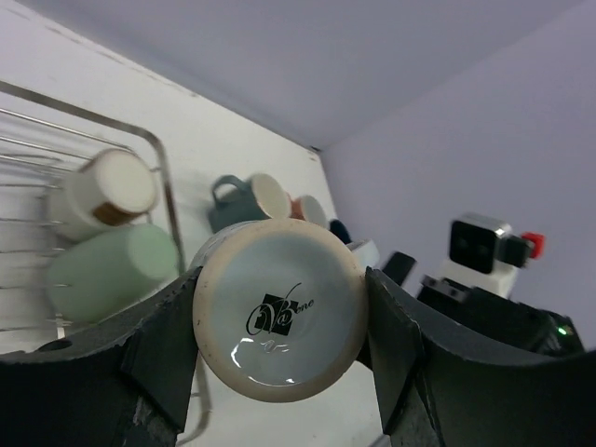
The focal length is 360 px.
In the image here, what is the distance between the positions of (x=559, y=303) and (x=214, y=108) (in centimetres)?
79.8

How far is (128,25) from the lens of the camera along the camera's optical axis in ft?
1.79

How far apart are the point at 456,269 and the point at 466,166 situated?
632mm

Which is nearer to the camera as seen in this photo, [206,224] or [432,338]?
[432,338]

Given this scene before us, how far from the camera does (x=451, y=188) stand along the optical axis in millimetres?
880

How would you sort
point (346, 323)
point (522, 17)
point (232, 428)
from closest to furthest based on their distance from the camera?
point (346, 323) < point (232, 428) < point (522, 17)

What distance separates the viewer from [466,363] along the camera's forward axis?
0.207ft

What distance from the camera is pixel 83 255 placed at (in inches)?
12.40

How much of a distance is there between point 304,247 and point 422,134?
892 millimetres

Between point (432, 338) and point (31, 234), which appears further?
point (31, 234)

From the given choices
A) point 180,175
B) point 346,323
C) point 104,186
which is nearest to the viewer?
point 346,323

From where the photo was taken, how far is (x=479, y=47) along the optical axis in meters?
0.81

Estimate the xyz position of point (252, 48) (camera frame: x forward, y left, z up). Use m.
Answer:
(0.654, 0.092, 0.322)

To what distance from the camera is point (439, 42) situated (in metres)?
0.77

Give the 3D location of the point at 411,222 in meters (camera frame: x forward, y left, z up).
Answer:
(0.925, -0.273, 0.011)

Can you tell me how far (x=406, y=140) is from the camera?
956 millimetres

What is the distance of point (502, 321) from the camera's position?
10.02 inches

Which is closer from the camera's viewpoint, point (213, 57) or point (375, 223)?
point (213, 57)

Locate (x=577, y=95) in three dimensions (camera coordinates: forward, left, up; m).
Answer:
(0.756, -0.577, 0.276)

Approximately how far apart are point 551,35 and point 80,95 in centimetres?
93.5

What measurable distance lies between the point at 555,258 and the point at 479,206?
0.19m

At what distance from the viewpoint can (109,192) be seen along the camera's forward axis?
32.4 cm

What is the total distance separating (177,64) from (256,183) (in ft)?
0.97
